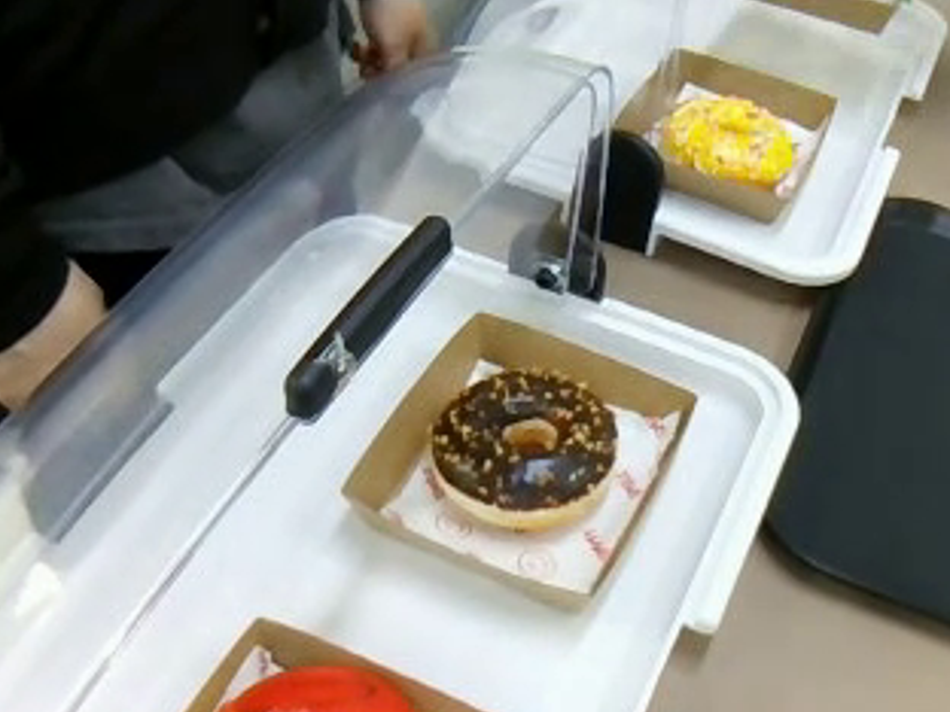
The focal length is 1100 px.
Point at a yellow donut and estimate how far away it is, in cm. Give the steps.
Position in the image: (735, 138)
Opposite edges: (663, 126), (792, 148)
Apparent span = sqrt((792 - 663)^2 + (148 - 126)^2) = 131 px
Real span ≈ 9.0 cm
Distance from the camera = focal length * real span / apparent span = 1100 * 9.0 / 131 = 75.6 cm
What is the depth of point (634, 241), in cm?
67.3
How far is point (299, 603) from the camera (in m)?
0.491
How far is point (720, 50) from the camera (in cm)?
83.6
